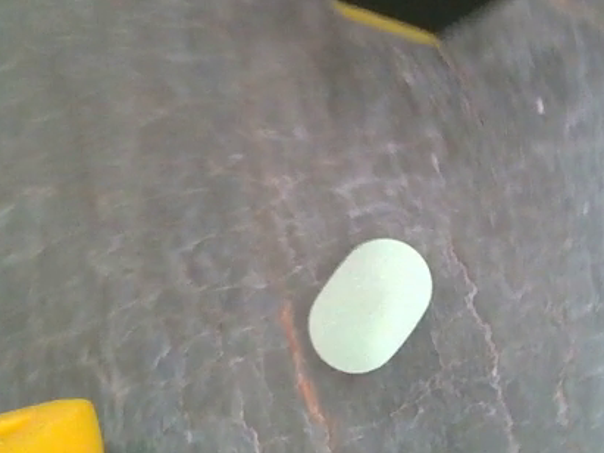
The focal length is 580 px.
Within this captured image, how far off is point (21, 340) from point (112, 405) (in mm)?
56

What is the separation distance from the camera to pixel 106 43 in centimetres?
30.6

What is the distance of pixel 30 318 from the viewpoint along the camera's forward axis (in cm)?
29.3

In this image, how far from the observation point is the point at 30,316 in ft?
0.962

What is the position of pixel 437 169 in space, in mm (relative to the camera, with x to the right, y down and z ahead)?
(63, -26, 265)

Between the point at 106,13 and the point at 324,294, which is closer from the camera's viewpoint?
the point at 324,294

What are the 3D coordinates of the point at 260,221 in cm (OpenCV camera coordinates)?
(-1.9, -0.3, 27.8)

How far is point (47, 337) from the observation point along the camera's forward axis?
290 millimetres

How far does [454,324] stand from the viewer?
0.254 meters

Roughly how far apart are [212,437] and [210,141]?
0.451ft

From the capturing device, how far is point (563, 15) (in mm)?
262

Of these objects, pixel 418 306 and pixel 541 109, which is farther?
pixel 541 109

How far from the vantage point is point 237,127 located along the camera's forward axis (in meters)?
0.286

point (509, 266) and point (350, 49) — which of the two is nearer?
point (509, 266)

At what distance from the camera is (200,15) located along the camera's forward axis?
0.298 metres

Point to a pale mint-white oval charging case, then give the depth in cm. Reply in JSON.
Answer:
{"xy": [369, 305], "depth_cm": 24.0}

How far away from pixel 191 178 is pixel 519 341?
0.171m

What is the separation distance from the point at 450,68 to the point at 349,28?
0.054 m
